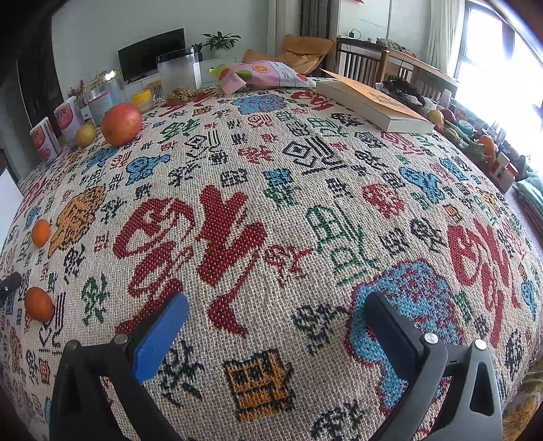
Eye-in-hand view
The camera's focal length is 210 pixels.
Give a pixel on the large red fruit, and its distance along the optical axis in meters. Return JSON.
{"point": [121, 124], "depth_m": 0.207}
